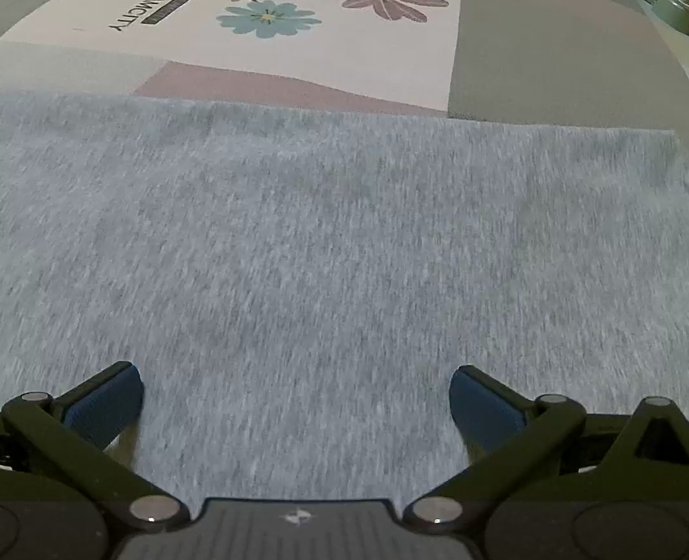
* **camera range to the spot at pixel (x=482, y=86):** 10.7 inches
* **the spot at pixel (x=417, y=163) depth beyond the spot at pixel (x=155, y=421):** 2.8 inches
* **farther of the spot at pixel (x=69, y=471) and the spot at pixel (x=40, y=210):** the spot at pixel (x=40, y=210)
